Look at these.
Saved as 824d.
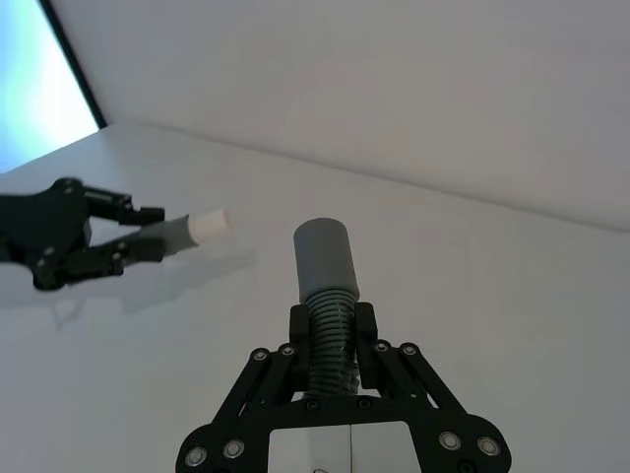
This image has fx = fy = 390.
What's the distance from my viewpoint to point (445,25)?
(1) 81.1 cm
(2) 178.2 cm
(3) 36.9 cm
3
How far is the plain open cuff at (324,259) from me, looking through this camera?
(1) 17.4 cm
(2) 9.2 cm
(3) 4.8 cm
1
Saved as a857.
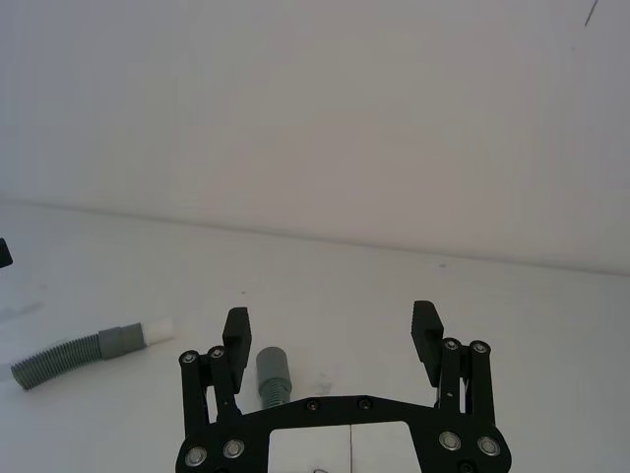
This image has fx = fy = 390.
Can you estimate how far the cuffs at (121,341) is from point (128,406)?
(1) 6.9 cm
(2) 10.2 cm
1
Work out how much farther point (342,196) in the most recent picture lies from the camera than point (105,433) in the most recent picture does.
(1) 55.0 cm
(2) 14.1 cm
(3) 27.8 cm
3
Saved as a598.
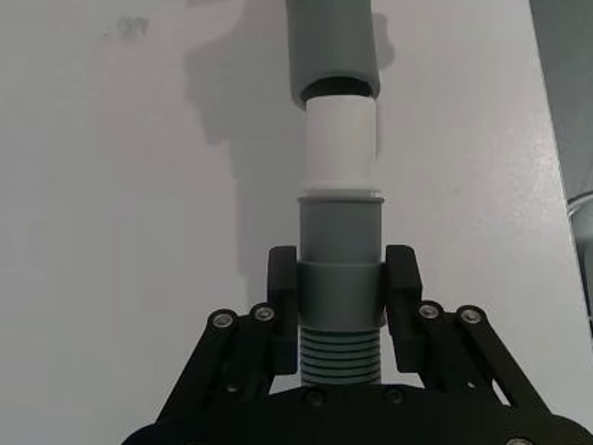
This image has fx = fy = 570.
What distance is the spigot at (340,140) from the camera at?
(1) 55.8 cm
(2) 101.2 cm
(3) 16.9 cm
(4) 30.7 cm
3
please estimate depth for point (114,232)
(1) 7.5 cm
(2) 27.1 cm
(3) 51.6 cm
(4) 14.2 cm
2
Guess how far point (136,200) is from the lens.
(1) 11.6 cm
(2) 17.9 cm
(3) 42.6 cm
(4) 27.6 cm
4
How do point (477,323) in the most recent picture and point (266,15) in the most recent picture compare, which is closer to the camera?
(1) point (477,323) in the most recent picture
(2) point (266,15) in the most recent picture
1
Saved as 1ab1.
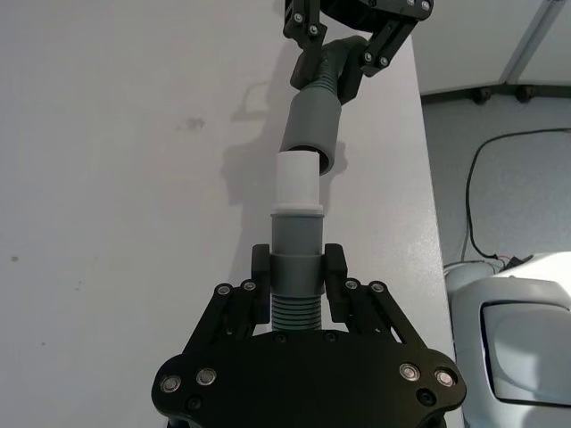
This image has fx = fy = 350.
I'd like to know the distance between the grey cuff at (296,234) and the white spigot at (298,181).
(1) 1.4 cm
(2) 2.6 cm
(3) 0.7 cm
2
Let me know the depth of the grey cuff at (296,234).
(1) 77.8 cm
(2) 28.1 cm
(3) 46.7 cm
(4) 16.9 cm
4
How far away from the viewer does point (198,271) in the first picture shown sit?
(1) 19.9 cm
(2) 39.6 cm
2
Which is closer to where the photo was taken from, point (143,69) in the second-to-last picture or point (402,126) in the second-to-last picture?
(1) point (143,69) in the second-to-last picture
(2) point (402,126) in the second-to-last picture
2
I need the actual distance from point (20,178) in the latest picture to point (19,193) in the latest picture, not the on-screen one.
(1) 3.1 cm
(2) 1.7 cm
2
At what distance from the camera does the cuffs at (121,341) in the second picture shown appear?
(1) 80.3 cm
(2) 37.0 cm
2
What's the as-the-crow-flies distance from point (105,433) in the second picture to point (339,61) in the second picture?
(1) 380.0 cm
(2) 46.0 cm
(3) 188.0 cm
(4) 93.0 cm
2
